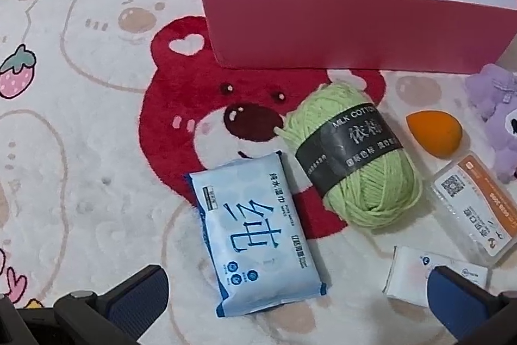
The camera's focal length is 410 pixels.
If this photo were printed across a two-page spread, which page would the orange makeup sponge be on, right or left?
Right.

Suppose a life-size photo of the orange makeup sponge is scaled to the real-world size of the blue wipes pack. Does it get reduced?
No.

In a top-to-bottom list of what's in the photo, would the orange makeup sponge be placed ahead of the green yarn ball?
Yes.

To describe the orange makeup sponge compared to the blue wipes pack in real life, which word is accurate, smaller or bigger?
Smaller.

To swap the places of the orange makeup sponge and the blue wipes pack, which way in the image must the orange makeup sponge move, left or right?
Left.

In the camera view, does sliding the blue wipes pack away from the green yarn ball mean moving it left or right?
Left.

